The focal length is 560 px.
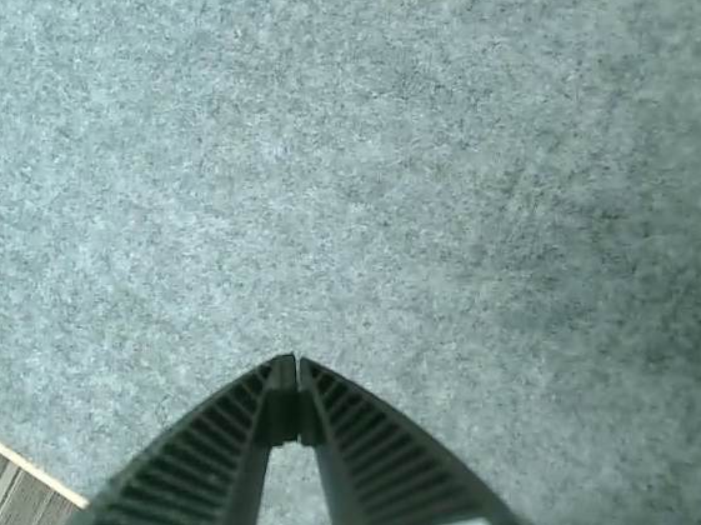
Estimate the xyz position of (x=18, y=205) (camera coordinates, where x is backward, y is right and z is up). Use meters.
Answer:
(-0.291, -0.174, 0.030)

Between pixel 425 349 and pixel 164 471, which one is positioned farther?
pixel 425 349

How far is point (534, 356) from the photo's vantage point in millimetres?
253

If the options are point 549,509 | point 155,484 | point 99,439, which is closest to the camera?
point 155,484

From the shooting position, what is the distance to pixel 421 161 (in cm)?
26.4

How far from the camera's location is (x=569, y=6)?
0.844ft

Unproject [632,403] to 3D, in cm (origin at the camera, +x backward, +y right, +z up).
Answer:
(-24.8, 12.2, -6.1)

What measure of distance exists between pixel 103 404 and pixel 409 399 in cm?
15.4

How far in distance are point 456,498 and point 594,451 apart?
192 millimetres

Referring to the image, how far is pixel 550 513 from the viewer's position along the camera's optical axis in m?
0.248

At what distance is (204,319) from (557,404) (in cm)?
16.9

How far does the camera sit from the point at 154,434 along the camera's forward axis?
0.277 meters

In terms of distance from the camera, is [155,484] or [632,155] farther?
[632,155]

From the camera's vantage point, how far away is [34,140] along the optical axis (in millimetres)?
291

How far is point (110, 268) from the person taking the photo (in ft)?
0.930

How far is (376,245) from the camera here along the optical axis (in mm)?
266

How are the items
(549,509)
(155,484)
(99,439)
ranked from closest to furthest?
1. (155,484)
2. (549,509)
3. (99,439)

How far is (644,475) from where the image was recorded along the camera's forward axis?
24.7cm

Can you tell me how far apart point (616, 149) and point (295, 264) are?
0.500 ft

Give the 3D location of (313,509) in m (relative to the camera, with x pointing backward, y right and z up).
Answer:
(-0.264, -0.018, -0.117)

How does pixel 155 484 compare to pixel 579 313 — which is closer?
pixel 155 484

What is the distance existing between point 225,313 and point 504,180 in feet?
0.478

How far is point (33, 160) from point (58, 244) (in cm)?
4.6
